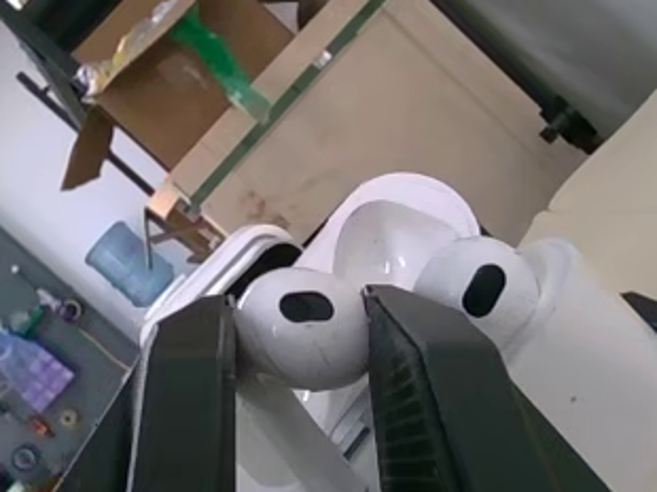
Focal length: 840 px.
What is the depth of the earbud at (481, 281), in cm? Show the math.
Actual size: about 1.6 cm
Endpoints: (439, 253), (532, 315)
Size in pixels = sqrt((532 - 439)^2 + (315 - 253)^2) = 112 px
Distance = focal length * actual size / size in pixels = 840 * 1.6 / 112 = 12.0 cm
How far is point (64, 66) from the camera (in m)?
1.223
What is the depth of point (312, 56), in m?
1.003
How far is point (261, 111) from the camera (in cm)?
99.3
